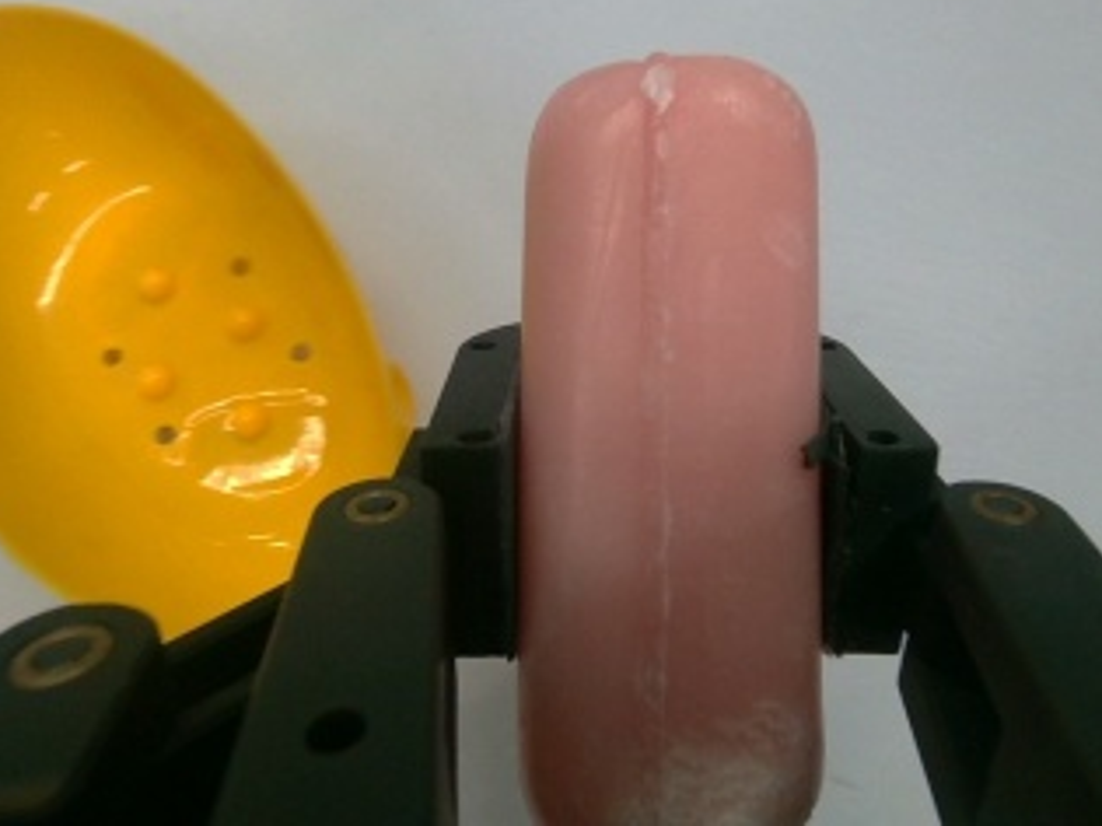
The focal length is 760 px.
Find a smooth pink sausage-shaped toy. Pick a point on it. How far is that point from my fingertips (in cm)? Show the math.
Where the fingertips would meet: at (632, 373), depth ≈ 10.8 cm
Smooth pink sausage-shaped toy: at (673, 274), depth ≈ 7.5 cm
Ahead = object depth - fingertip depth = 7.5 - 10.8 = -3.3 cm
Right of the fingertips ≈ 0.3 cm
Down from the fingertips ≈ -0.8 cm
Straight-line distance = √(ahead² + right² + down²) = √((-3.3)² + 0.3² + (-0.8)²) = 3.4 cm
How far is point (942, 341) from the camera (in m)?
0.199
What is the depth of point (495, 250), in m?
0.192
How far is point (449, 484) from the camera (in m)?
0.079
